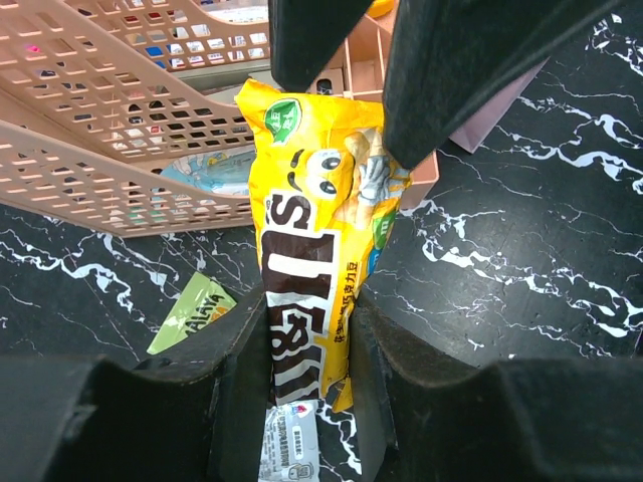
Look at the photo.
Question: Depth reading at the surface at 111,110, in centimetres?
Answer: approx. 32.5 cm

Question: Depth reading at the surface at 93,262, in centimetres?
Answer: approx. 42.1 cm

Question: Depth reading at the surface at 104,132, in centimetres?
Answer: approx. 35.7 cm

